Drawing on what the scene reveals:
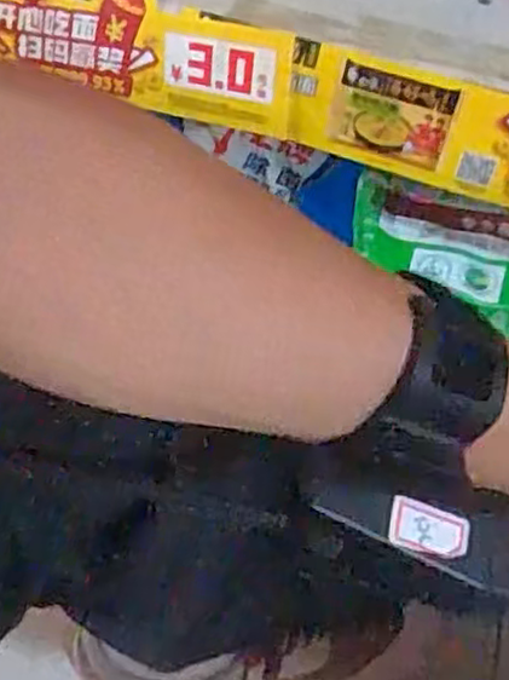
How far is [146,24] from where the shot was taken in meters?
0.34

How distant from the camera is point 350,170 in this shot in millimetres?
516

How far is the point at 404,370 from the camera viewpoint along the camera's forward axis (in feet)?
0.90

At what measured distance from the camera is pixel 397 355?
27.3 cm

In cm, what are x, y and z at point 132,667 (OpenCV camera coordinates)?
(-9.1, 23.0, 66.1)

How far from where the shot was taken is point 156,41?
13.63 inches

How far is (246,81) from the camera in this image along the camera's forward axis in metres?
0.34

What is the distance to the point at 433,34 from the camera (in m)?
0.34

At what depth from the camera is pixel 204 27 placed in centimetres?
33.6

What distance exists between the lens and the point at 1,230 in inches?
8.65
